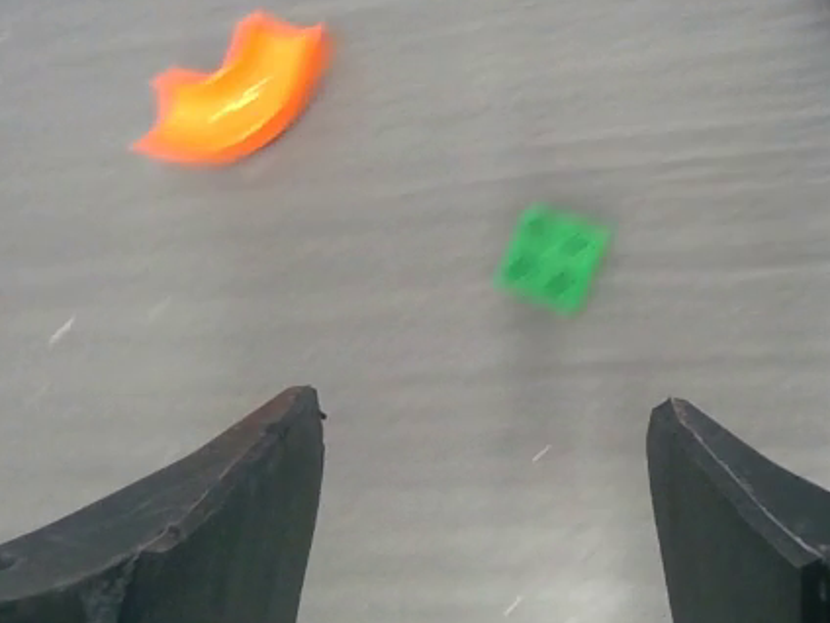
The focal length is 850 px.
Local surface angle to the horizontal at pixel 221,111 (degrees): 8
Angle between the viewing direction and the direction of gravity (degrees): 18
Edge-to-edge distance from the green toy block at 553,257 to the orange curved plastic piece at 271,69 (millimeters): 104
